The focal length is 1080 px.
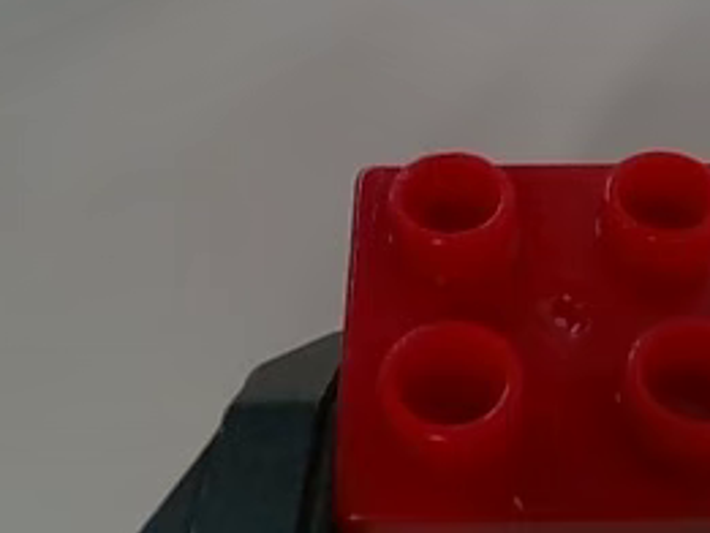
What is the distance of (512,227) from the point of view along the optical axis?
7.8 centimetres

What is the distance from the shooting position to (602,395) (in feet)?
0.23

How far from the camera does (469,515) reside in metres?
0.07

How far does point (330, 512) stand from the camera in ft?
0.23

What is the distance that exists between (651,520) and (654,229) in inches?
0.81

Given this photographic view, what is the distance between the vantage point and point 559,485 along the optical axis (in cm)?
6.8

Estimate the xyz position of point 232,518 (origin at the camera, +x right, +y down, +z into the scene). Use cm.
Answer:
(-0.7, 1.5, 6.6)

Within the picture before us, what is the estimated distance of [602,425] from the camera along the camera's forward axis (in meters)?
0.07

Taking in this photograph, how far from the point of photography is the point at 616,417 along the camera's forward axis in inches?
2.75

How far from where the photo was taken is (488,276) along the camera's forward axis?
0.255ft

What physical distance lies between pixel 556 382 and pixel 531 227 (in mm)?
14

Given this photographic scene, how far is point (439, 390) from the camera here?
0.07 m

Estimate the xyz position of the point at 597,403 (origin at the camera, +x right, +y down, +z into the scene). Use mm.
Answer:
(16, 9, 71)

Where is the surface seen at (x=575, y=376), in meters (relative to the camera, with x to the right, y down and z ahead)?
(0.015, 0.008, 0.072)
